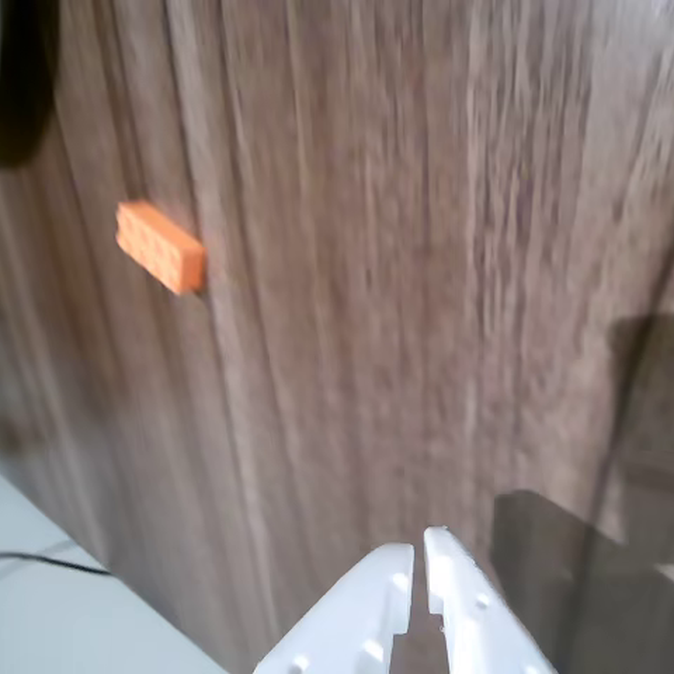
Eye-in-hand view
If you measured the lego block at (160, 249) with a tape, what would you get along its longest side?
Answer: It measures roughly 4.1 cm.
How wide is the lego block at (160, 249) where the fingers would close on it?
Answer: Roughly 2.0 cm.
